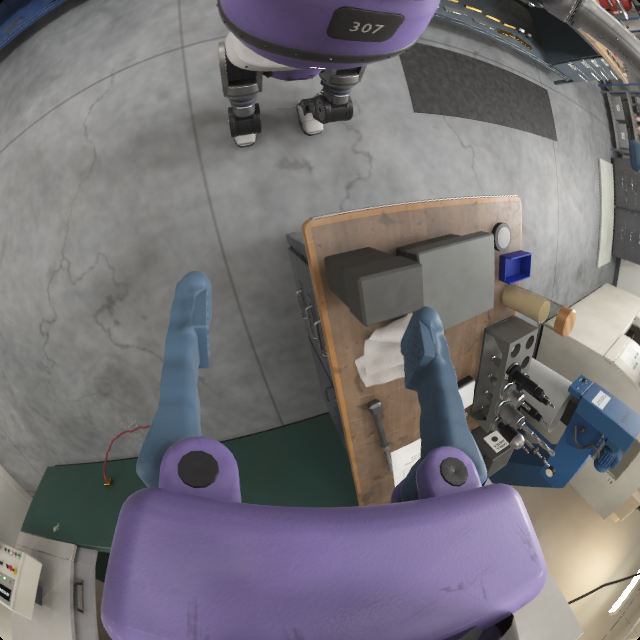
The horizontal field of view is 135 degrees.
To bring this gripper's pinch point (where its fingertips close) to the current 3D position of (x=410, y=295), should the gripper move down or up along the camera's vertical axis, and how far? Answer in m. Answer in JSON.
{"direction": "up", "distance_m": 0.031}

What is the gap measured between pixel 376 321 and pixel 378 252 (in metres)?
0.153

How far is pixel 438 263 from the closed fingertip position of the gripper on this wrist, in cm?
38.1

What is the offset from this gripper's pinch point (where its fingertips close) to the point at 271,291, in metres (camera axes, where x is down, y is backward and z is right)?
(-0.146, -1.278, -0.253)

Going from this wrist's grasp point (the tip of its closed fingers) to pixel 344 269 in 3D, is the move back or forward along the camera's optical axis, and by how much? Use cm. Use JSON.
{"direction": "forward", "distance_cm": 27.4}

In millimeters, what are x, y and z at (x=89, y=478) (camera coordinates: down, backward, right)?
(1237, -1309, -1798)

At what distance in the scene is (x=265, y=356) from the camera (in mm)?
1551

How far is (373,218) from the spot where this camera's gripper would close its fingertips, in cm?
43.4

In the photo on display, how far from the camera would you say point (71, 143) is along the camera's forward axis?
0.781m

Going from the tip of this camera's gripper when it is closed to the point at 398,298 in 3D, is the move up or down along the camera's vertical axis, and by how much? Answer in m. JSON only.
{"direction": "up", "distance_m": 0.026}

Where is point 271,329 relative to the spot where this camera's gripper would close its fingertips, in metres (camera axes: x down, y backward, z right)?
(0.057, -1.361, -0.267)

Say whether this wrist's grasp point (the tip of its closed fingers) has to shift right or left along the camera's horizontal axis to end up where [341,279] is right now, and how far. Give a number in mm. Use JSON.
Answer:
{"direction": "right", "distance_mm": 38}

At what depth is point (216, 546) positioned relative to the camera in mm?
28

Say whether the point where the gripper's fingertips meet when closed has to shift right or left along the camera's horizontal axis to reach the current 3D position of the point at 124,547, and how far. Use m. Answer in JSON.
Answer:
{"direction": "left", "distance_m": 0.026}

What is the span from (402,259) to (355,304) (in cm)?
10.2

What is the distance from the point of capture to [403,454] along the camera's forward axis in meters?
0.846

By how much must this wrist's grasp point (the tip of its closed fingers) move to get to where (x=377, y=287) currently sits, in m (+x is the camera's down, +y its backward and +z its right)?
(-0.040, -0.222, 0.081)

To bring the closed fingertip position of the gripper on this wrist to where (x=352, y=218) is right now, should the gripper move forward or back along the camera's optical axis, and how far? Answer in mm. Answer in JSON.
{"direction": "forward", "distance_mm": 362}

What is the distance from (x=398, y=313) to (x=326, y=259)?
0.185 metres

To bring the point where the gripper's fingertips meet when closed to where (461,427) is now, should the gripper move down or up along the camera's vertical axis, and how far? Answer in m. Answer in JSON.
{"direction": "down", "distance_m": 0.039}
